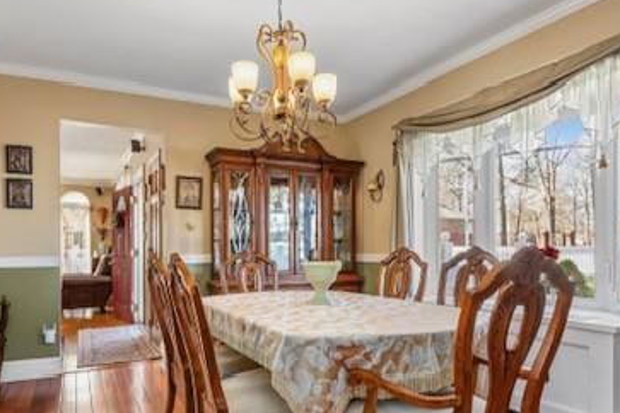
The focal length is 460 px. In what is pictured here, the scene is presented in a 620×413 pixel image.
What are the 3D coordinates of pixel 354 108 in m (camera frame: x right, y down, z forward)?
(0.45, -0.99, 4.99)

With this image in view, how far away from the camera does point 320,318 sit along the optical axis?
192 centimetres

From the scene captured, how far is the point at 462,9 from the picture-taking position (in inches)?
121

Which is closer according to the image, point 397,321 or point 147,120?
point 397,321

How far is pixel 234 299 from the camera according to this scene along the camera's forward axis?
256 cm

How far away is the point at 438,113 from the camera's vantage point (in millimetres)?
3785

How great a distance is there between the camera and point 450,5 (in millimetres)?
3026

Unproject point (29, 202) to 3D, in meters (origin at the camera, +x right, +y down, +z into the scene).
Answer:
(-2.26, -0.02, 3.58)

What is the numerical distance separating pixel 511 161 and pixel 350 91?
5.49ft

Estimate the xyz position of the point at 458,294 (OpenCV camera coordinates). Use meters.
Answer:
(0.83, 0.51, 2.61)

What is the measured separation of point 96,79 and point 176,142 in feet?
2.71

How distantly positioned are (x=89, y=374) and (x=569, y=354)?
136 inches

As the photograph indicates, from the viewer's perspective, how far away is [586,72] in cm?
278

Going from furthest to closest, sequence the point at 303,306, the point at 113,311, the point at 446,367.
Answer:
the point at 113,311, the point at 303,306, the point at 446,367

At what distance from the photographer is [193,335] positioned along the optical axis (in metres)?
1.64

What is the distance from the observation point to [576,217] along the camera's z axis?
2981mm

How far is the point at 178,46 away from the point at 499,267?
9.57 ft

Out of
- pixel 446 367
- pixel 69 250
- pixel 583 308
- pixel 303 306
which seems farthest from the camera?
pixel 69 250

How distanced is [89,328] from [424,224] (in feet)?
14.6

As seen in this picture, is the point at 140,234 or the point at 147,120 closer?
the point at 147,120

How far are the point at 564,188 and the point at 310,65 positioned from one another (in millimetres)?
1904

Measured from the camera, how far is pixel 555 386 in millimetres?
2575

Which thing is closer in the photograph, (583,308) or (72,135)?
(583,308)
